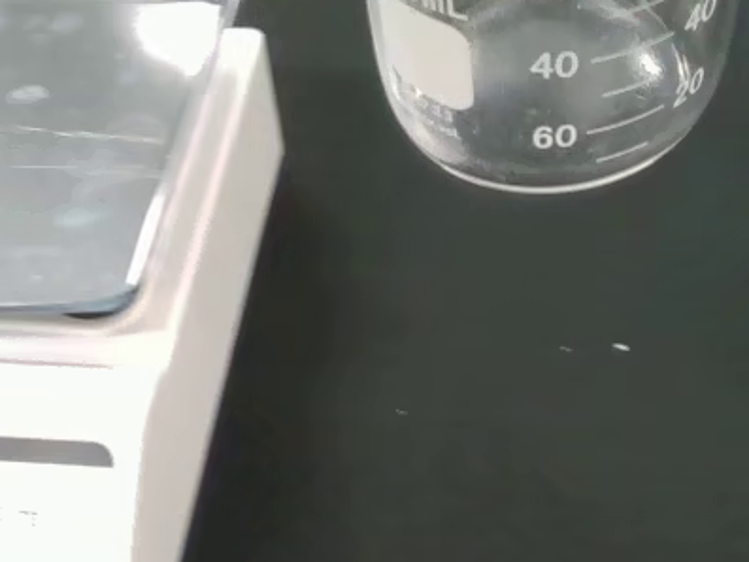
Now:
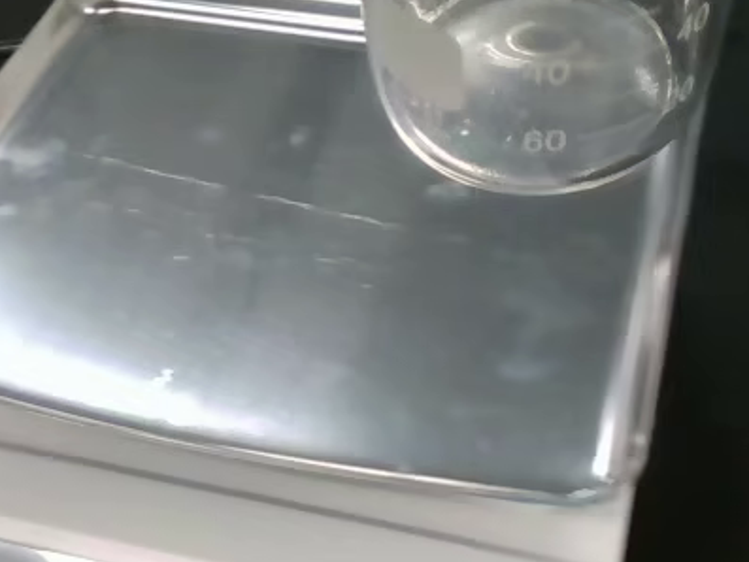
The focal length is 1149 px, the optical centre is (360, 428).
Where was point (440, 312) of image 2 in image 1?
[13, 186]
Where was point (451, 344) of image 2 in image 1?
[20, 209]
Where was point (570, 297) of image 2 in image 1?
[122, 163]
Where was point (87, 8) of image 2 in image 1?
out of view
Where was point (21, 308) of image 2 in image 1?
out of view
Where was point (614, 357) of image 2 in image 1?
[151, 203]
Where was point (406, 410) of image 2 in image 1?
out of view
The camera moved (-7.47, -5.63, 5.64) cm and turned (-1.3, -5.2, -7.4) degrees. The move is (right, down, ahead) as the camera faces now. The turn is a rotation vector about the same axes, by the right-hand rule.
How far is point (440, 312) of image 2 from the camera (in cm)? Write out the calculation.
Same point in image 1: (13, 186)
Lens distortion: small
With the camera's turn undone = (13, 186) rotated by (1.3, 5.2, 7.4) degrees = (157, 129)
Shift in x = 157 - 440 = -283 px
Pixels from centre = 157 - 360 = -203 px
Depth = (focal length * move right - pixels from centre * move ahead) / shift = (1149 * (-7.47) - (-203) * 5.64) / (-283) = (-8583.03 - (-1144.92)) / (-283) = -7438.11 / (-283) = 26.3 cm
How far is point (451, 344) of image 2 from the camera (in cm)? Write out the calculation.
Same point in image 1: (20, 209)
Lens distortion: small
With the camera's turn undone = (20, 209) rotated by (1.3, 5.2, 7.4) degrees = (161, 152)
Shift in x = 161 - 451 = -290 px
Pixels from centre = 161 - 360 = -199 px
Depth = (focal length * move right - pixels from centre * move ahead) / shift = (1149 * (-7.47) - (-199) * 5.64) / (-290) = (-8583.03 - (-1122.36)) / (-290) = -7460.67 / (-290) = 25.7 cm
